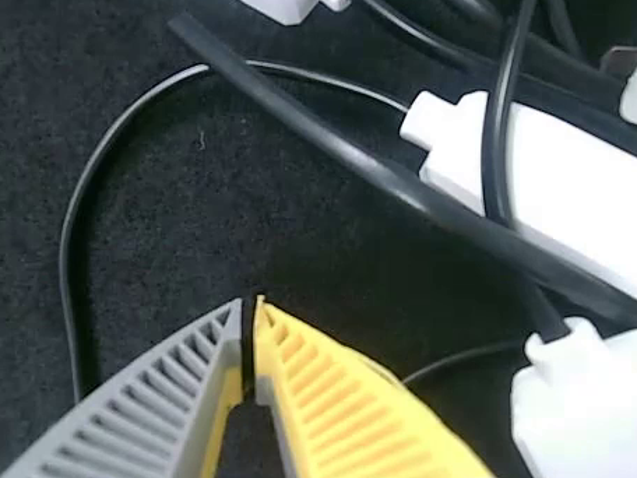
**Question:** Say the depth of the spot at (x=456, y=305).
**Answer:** 13.8 cm

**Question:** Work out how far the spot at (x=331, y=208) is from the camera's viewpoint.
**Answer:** 13.8 cm

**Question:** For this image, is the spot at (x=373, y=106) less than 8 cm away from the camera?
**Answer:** no

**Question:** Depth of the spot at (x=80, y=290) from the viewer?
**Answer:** 13.7 cm

